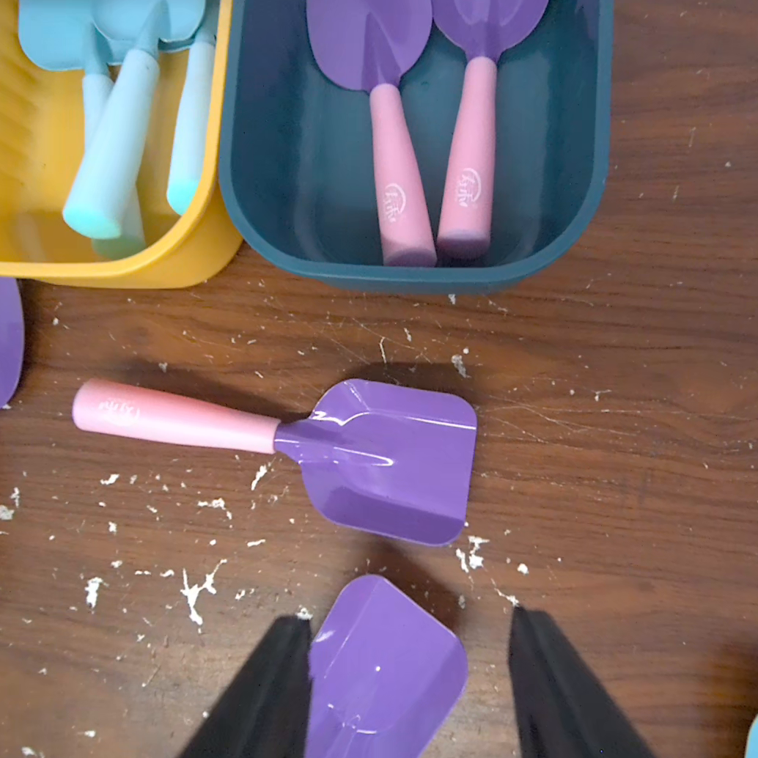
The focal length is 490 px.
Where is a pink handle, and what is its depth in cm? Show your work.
Position in the image: (124, 410)
Endpoints: (74, 402), (274, 435)
Size in the image = √((274 − 74)² + (435 − 402)²) = 203 px
Real size ≈ 10.3 cm
Depth = focal length × real size / size in the image = 490 × 10.3 / 203 = 24.9 cm
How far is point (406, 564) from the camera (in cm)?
25.7
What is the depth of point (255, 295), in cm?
28.6
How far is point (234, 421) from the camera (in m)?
0.261
